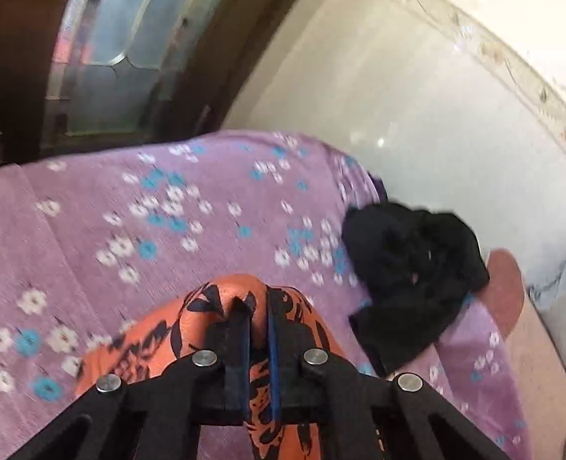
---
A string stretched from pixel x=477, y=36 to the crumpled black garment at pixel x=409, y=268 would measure 64 centimetres.
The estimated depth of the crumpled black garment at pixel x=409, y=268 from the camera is 41 centimetres.
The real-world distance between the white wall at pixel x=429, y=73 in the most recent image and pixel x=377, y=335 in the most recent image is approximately 64 centimetres.
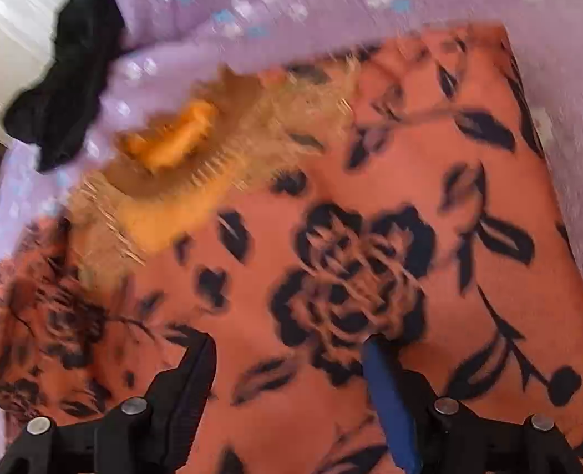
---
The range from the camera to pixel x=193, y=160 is 21 centimetres.
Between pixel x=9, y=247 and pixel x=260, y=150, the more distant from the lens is pixel x=9, y=247.
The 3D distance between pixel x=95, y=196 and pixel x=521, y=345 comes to 30 centimetres.
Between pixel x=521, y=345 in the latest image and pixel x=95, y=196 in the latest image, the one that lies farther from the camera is pixel x=95, y=196 in the latest image.
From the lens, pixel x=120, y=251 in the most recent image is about 21 centimetres away.
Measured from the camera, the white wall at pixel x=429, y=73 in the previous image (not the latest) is 64 centimetres away.
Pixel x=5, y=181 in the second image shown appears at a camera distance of 53 centimetres.
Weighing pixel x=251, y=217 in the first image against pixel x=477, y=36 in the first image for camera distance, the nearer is pixel x=251, y=217 in the first image.
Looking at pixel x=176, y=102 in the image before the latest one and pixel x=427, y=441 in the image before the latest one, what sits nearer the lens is pixel x=427, y=441 in the image before the latest one.
